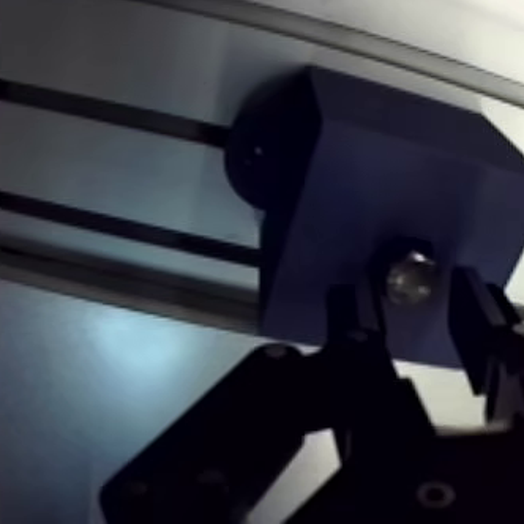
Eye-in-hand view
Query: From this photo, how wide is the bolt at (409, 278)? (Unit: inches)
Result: About 0.6 in
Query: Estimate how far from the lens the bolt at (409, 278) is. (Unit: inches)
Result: About 6.8 in
